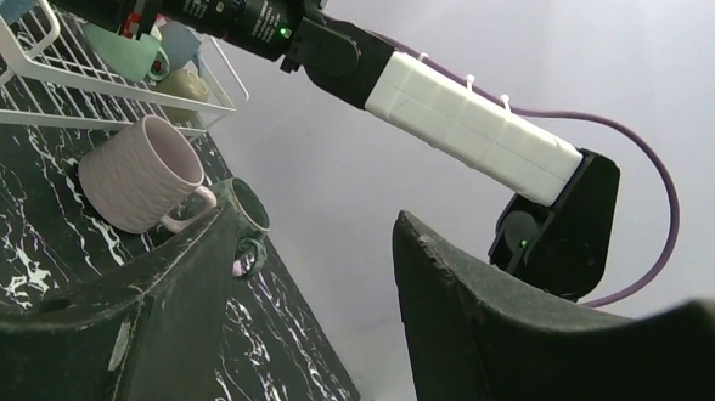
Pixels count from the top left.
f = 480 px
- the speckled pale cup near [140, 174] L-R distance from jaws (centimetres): 16.8 to the left
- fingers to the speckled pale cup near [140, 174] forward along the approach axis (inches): 7.8
